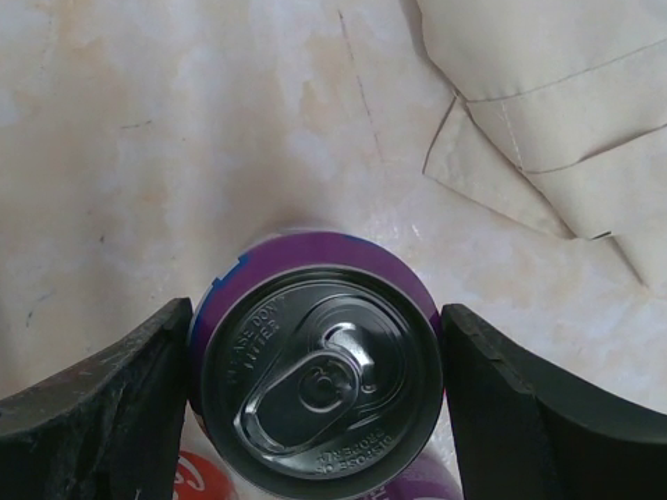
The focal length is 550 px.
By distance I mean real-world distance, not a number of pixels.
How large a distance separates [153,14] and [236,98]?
1.85 inches

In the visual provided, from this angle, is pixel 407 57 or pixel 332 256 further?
pixel 407 57

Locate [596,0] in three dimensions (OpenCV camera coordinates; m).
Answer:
(0.099, -0.094, 0.201)

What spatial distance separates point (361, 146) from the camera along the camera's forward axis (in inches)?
9.35

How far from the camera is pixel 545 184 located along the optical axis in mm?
225

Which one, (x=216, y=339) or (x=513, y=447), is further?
(x=216, y=339)

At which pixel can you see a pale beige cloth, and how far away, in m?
(618, 55), 0.206 m

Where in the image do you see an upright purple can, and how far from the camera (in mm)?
(319,382), 123 mm

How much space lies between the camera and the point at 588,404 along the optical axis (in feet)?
0.264

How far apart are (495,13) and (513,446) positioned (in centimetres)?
17.1

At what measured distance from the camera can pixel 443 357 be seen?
0.433 feet

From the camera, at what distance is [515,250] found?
251 mm

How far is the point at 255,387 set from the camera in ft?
0.402

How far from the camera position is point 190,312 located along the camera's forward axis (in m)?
0.138

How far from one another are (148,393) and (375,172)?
16.1 centimetres

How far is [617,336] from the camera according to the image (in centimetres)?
26.2

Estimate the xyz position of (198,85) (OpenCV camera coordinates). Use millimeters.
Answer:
(-56, -69, 227)

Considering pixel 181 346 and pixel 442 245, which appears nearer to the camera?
pixel 181 346
